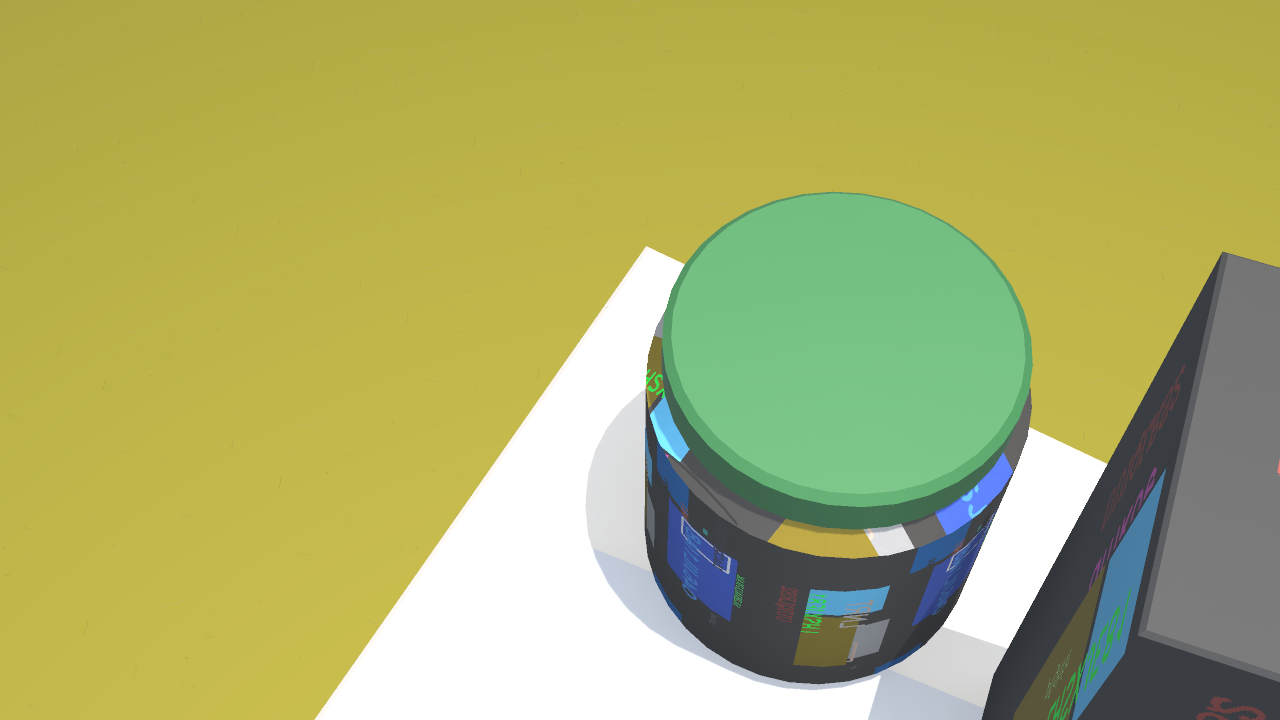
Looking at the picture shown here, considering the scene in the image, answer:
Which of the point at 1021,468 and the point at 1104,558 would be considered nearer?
the point at 1104,558

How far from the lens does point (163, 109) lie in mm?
1446

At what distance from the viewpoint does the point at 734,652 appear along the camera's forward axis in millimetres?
410

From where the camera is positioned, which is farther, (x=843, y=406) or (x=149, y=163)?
(x=149, y=163)

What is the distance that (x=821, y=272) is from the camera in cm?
36.1

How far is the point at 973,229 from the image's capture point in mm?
1378

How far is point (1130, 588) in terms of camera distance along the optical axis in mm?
241

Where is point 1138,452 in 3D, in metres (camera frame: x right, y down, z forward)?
(0.087, 0.016, 0.279)

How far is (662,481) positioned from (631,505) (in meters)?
0.077

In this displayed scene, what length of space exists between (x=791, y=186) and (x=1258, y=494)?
118.2 centimetres

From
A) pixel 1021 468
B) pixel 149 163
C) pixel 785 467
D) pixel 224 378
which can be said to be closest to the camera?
pixel 785 467

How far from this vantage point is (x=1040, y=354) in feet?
4.309

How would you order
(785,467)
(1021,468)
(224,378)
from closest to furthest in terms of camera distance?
(785,467)
(1021,468)
(224,378)

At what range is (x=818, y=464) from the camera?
13.23 inches

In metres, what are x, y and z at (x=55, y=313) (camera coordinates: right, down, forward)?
(-0.484, -0.039, 1.334)

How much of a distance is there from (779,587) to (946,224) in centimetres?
9.1

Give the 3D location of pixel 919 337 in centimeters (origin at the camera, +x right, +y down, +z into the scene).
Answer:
(6.1, -0.5, 35.2)

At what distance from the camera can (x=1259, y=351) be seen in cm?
24.5

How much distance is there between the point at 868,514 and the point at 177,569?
97.3cm

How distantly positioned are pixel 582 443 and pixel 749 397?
4.82 inches

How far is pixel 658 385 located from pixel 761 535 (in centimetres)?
4.3

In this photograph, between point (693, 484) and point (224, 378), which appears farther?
point (224, 378)

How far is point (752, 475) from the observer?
0.336 meters
